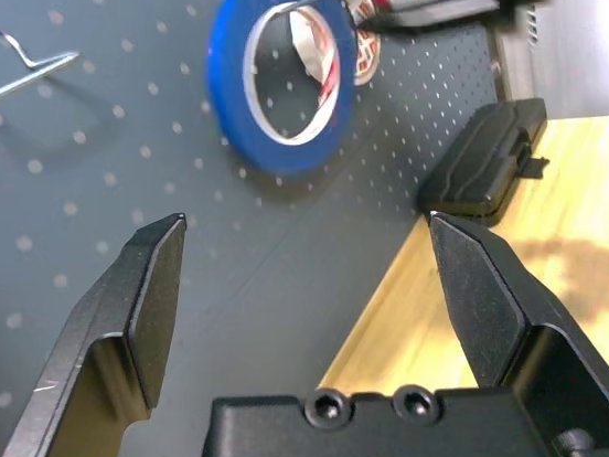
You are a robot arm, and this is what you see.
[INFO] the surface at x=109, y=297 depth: 9 centimeters
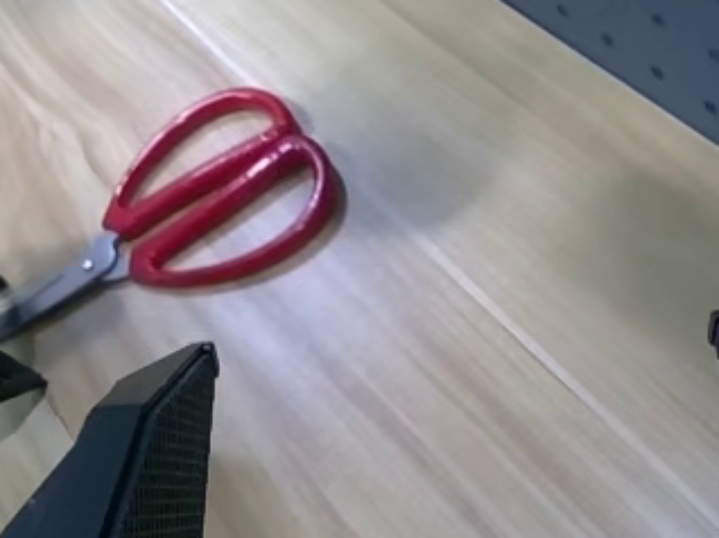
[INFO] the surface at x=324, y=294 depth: 31 centimeters
